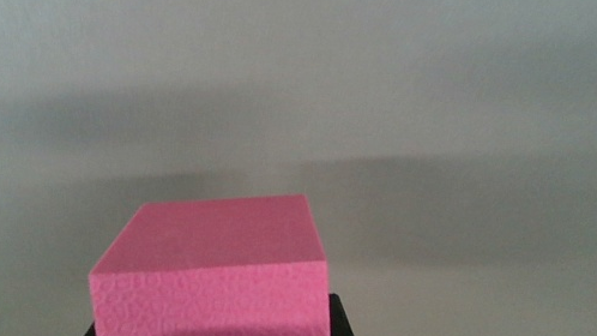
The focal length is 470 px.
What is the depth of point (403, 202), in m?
0.260
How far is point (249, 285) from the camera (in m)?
0.119
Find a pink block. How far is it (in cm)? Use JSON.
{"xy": [209, 289], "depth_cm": 11.9}
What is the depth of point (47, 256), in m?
0.291
